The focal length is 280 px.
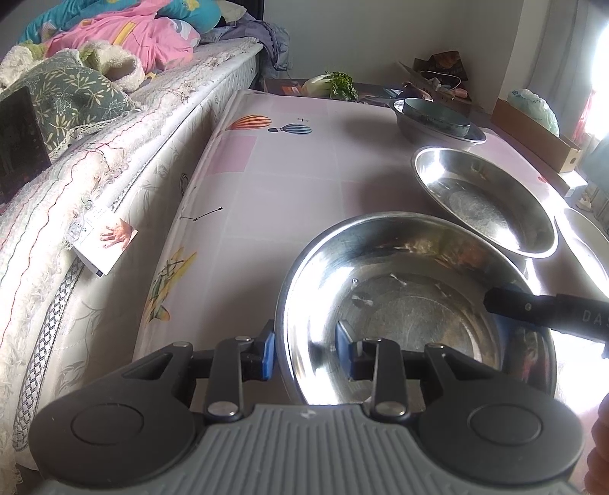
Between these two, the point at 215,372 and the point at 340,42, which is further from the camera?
the point at 340,42

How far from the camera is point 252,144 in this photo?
339mm

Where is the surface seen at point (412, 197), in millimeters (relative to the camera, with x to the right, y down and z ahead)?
(116, -69, 291)

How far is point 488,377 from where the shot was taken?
67 mm

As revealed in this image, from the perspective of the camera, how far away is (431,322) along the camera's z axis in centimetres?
17.8

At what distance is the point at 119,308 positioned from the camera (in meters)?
0.27

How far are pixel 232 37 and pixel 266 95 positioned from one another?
938 mm

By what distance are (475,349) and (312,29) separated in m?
1.91

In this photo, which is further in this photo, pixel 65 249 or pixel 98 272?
pixel 98 272

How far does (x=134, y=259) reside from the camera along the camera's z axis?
31.2 cm

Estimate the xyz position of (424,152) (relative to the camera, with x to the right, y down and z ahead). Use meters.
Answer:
(0.141, -0.128, 0.300)

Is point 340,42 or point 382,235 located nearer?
point 382,235

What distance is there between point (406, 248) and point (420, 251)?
12 mm

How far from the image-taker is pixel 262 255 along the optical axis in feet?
0.72

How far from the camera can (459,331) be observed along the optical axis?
0.17m

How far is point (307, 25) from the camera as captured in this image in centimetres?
131.9

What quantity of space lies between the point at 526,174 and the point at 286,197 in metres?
0.47

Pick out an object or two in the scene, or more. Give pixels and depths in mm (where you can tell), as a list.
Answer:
- steel bowl (411, 304): 185 mm
- white plate (586, 248)
- paper card (106, 239): 212 mm
- mattress (126, 182): 275 mm
- teal bowl (434, 115)
- pink table (289, 182): 285 mm
